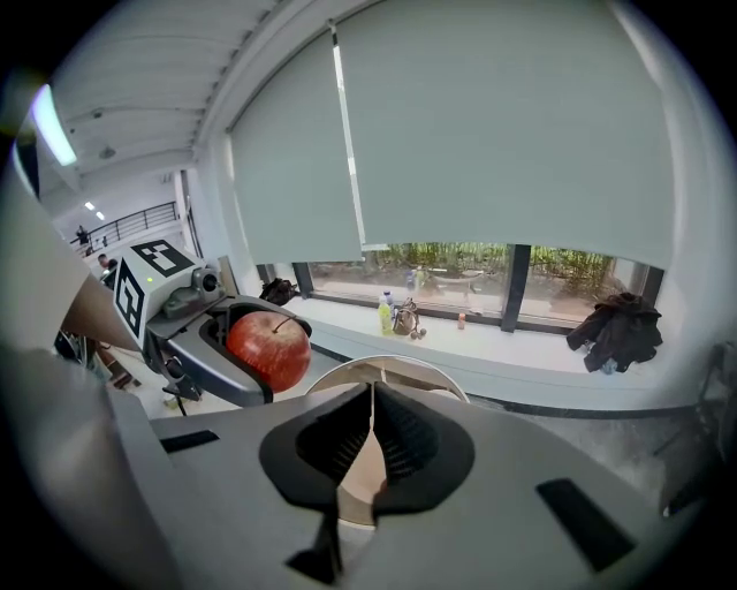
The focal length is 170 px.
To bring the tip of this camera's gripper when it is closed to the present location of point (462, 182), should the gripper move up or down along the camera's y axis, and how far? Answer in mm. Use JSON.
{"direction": "up", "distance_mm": 597}

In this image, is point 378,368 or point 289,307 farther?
point 289,307

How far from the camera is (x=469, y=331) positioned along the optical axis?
970mm

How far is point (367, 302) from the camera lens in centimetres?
142.3

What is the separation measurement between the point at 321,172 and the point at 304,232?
0.49 metres

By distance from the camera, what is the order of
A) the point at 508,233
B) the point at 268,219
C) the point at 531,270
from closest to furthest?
the point at 508,233 < the point at 531,270 < the point at 268,219

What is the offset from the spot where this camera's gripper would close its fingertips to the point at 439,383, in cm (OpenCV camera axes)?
(28.7, 30.1, 53.4)

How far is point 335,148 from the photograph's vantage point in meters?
0.90

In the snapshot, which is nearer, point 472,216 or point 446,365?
point 472,216

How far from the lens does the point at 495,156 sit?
560 mm

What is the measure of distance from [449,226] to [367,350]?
92.5cm

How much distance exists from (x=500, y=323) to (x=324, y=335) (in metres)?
1.29

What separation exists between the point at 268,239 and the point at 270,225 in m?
0.16

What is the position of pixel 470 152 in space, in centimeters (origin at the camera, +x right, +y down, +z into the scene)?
(46.6, -67.1, 60.9)

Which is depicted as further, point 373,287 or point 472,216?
point 373,287

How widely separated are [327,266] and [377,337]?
1008 millimetres

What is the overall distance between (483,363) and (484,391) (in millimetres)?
236

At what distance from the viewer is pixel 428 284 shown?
1.26 metres

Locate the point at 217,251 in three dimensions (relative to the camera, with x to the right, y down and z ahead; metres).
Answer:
(-2.482, -0.720, 2.235)

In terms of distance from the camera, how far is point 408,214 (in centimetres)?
89.2

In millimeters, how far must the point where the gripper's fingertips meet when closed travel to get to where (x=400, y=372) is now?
702

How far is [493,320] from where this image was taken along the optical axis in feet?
3.13

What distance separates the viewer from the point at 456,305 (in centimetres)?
114.7

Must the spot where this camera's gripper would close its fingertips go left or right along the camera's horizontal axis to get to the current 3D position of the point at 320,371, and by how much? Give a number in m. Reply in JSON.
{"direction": "left", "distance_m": 0.420}

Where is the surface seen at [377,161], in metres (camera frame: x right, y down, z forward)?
(0.037, -0.757, 0.839)

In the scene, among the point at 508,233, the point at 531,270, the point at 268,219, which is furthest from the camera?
the point at 268,219

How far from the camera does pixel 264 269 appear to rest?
2202 mm
